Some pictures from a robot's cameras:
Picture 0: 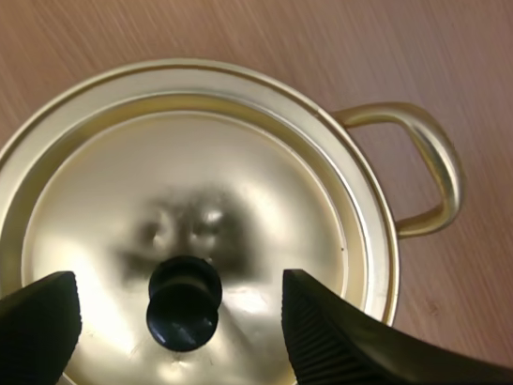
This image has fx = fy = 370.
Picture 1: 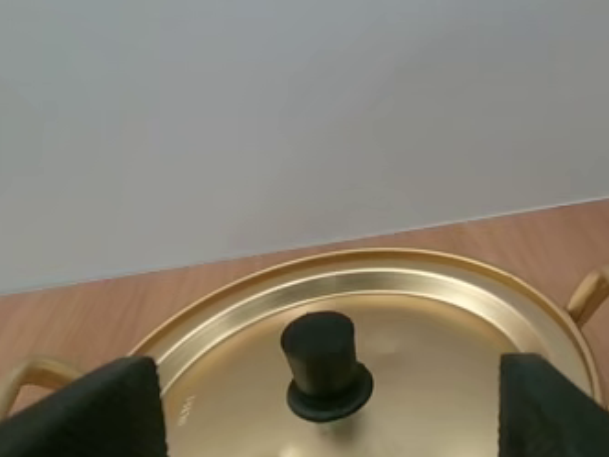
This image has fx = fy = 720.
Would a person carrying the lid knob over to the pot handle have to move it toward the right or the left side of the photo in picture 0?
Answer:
right
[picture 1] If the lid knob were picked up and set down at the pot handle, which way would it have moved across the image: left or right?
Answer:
left
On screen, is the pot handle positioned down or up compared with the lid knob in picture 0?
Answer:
up
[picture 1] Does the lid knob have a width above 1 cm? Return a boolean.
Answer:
true
